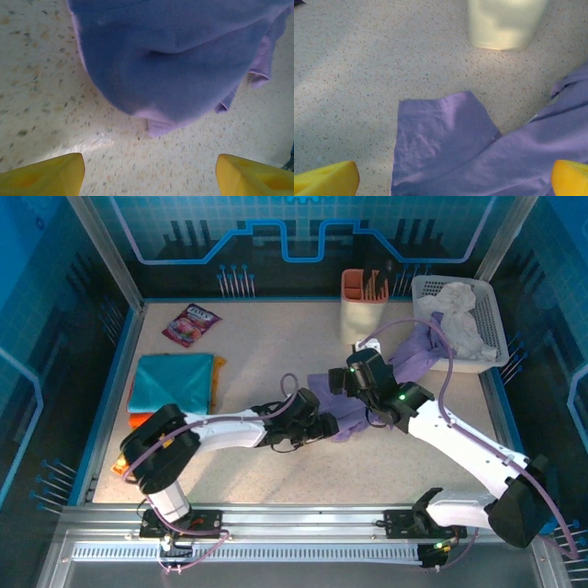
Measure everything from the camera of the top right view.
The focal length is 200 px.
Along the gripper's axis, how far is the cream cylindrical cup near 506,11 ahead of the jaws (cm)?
24.1
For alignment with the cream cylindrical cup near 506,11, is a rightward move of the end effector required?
yes
